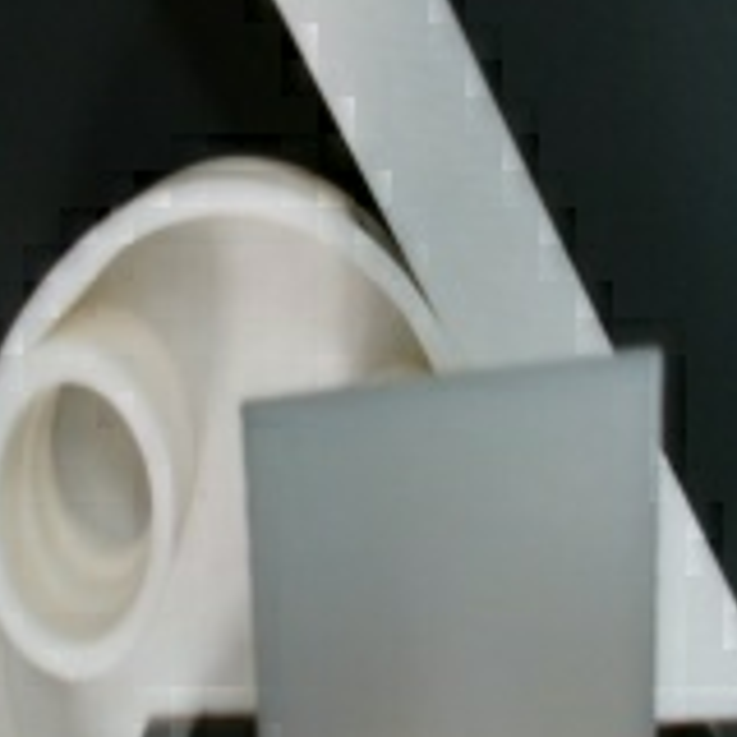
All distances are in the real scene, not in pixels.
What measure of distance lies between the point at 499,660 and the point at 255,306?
81 mm

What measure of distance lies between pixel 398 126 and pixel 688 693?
80 millimetres

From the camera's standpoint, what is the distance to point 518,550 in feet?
0.234

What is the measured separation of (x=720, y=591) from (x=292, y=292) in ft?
0.283

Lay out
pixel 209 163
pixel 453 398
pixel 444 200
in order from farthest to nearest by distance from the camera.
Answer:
1. pixel 209 163
2. pixel 444 200
3. pixel 453 398

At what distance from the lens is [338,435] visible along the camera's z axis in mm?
71

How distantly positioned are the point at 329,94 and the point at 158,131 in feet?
0.143

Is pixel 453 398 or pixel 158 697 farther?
pixel 158 697

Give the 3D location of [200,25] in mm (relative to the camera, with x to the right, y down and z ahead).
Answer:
(-32, -37, 143)

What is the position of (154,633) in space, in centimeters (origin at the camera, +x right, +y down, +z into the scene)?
(-4.4, 3.0, 15.0)

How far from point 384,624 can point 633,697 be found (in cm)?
2.6

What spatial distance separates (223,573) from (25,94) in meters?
0.064

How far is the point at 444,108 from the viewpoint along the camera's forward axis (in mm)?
118

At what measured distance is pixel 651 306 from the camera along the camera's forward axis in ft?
0.507

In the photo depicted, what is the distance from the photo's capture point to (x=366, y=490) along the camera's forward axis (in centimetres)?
7.1

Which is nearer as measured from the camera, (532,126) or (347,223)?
(347,223)

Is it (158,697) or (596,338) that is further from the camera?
(158,697)

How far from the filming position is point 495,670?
0.239ft

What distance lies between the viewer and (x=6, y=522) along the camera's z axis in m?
0.130

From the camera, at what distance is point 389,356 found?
5.61 inches

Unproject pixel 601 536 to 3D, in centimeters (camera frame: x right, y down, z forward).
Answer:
(2.3, 0.9, 7.1)

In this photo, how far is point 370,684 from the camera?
7.3cm

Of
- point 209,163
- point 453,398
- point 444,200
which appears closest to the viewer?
point 453,398
